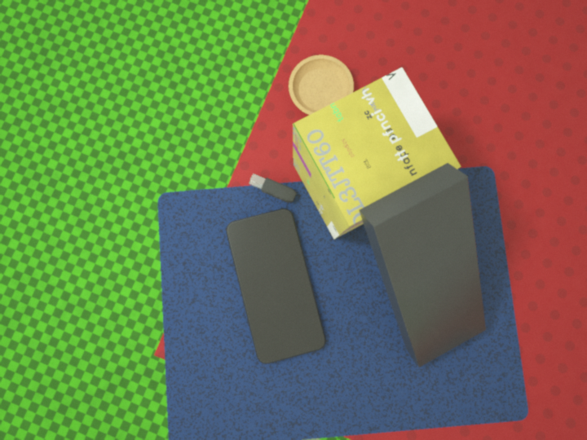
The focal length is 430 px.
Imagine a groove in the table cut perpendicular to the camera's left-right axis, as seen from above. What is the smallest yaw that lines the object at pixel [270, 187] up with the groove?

65°

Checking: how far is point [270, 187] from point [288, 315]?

14 cm

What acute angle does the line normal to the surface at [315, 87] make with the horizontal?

90°

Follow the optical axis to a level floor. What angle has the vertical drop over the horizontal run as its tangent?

83°

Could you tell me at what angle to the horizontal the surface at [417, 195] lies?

46°

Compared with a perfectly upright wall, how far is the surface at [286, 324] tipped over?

90°

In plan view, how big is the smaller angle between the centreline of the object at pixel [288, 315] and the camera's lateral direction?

75°

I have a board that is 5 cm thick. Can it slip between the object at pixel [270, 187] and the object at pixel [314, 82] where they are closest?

yes

